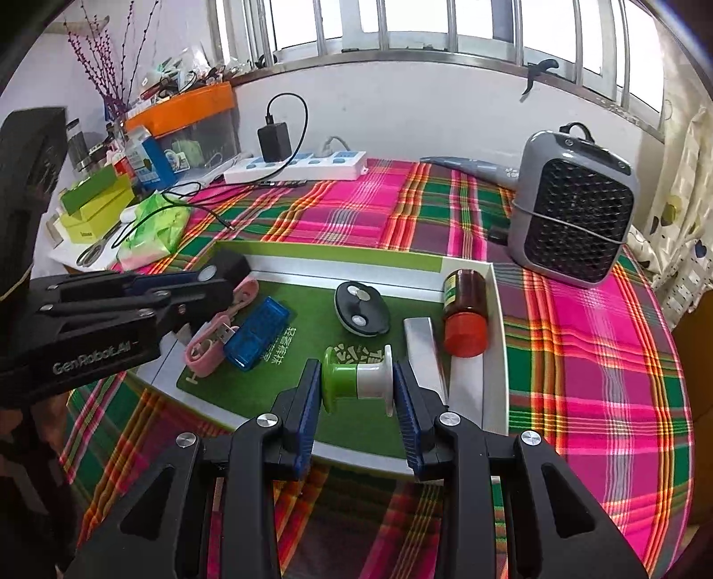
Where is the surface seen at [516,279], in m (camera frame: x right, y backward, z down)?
(0.144, -0.215, -0.018)

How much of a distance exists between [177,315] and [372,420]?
0.119m

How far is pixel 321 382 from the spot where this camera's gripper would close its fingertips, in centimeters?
2.3

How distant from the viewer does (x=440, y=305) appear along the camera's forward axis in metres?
0.200

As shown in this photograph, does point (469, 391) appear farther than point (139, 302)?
Yes

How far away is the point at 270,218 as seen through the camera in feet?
1.018

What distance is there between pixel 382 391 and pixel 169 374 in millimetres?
167

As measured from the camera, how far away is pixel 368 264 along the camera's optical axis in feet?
0.683

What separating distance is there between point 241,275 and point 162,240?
0.695 ft

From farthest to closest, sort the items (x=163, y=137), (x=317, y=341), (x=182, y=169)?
1. (x=182, y=169)
2. (x=163, y=137)
3. (x=317, y=341)

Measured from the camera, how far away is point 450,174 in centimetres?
38.5

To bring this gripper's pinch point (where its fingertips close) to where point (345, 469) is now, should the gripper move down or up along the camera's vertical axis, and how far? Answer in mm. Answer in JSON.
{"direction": "down", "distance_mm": 55}

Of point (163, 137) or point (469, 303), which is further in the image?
point (163, 137)

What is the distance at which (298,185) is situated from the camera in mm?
378

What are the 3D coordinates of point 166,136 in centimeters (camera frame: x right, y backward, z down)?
(-43.2, -43.4, -37.4)

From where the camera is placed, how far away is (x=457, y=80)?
38.2cm

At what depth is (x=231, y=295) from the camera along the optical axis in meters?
0.148

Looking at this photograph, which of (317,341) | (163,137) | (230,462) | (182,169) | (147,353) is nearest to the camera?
(230,462)

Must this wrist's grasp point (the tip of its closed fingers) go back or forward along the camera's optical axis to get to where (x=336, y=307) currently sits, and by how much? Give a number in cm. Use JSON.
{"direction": "forward", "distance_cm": 4.8}

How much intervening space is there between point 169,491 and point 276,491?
0.319ft

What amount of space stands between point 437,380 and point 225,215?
34.3 centimetres

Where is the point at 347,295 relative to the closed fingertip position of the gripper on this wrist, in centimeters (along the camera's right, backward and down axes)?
(-0.6, -5.6, -3.9)

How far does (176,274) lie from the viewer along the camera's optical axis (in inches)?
5.71

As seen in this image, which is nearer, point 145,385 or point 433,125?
point 145,385

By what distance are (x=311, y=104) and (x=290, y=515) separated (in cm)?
68.3

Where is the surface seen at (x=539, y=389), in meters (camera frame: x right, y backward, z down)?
(0.123, -0.145, 0.060)

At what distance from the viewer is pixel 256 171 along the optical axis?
40.4cm
